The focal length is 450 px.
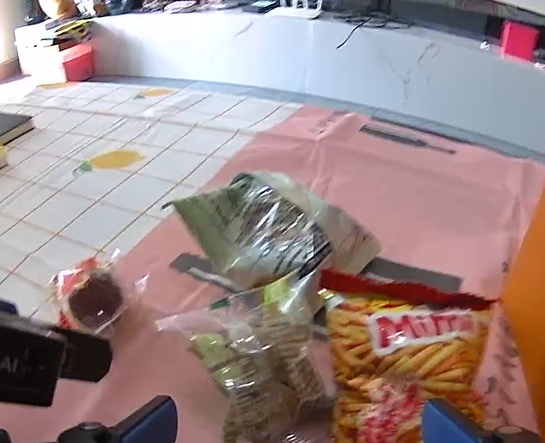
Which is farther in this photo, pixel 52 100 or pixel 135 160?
pixel 52 100

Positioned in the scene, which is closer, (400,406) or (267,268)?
(400,406)

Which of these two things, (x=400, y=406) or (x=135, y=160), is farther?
(x=135, y=160)

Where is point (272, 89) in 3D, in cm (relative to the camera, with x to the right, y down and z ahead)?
(-0.4, -52.5, 176.0)

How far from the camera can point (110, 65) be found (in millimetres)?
2015

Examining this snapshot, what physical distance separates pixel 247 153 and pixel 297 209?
0.586 feet

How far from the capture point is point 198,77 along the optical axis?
1868mm

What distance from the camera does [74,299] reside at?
220mm

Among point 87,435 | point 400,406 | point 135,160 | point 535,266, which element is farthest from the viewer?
point 135,160

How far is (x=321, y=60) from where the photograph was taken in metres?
1.626

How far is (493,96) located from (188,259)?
147.9 cm

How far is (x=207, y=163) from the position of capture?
398 millimetres

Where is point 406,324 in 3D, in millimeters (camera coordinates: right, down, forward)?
(55, 41, 178)

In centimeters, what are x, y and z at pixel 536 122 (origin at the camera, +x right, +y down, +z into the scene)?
(91.7, -38.7, 139.2)

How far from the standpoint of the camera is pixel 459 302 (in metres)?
0.183

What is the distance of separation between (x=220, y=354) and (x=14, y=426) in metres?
0.121

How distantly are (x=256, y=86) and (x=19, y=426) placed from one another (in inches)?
67.99

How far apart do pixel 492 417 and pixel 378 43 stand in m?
1.535

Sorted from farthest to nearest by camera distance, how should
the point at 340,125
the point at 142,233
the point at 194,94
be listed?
the point at 194,94, the point at 340,125, the point at 142,233

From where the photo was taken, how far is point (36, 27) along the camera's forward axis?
195.5 cm

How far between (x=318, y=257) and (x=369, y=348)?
0.209ft

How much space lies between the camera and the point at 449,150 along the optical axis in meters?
0.430

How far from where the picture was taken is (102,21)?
75.07 inches
